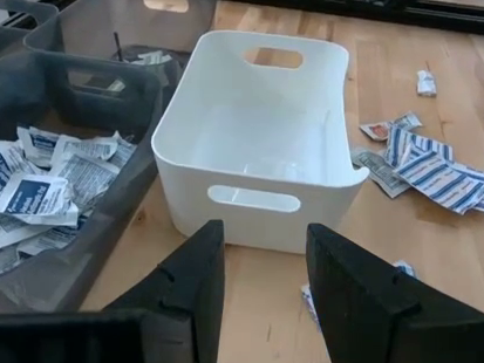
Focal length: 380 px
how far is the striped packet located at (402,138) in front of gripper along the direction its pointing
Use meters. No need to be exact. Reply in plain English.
Estimated 0.26m.
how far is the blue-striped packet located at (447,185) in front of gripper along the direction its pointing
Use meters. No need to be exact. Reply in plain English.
Estimated 0.21m.
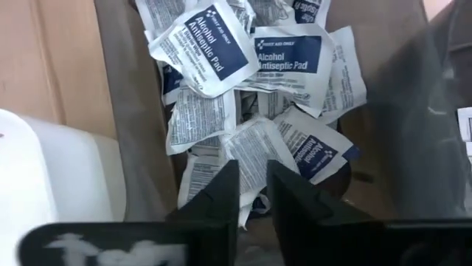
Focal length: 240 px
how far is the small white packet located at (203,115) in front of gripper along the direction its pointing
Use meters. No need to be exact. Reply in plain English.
Estimated 0.04m.
